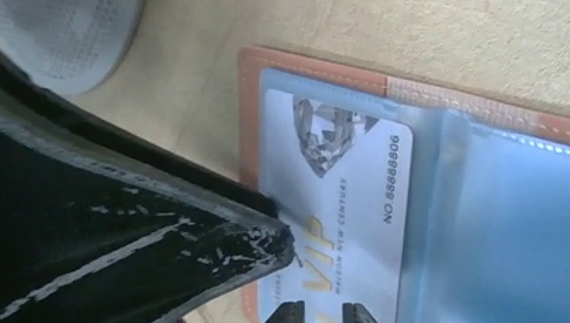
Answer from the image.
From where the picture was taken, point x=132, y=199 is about 15.4cm away.
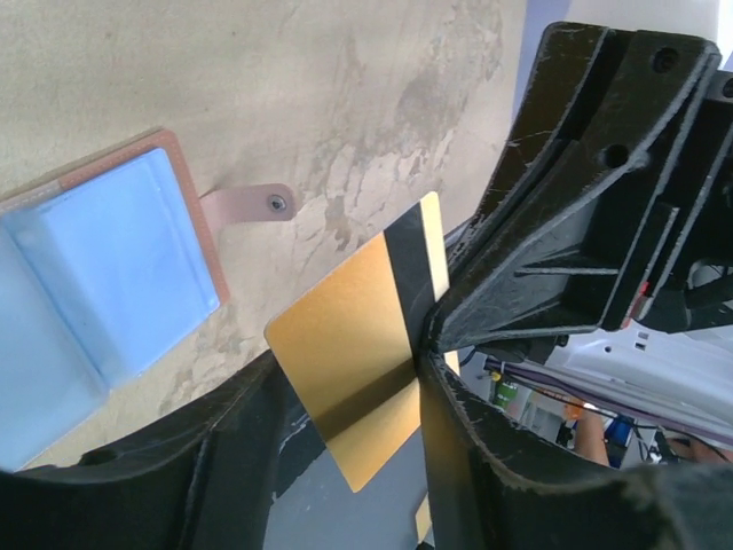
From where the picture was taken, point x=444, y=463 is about 9.6cm away.
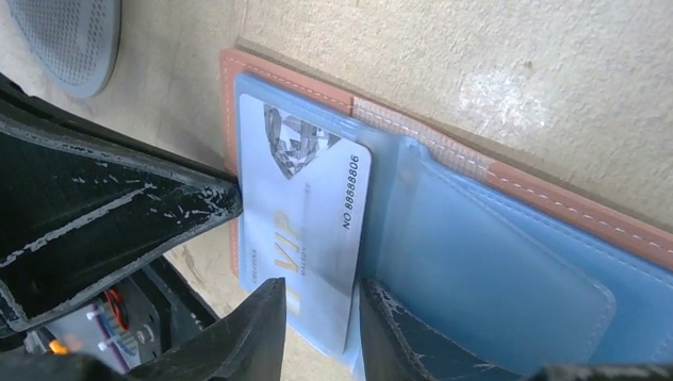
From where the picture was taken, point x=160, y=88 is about 21.0cm away.
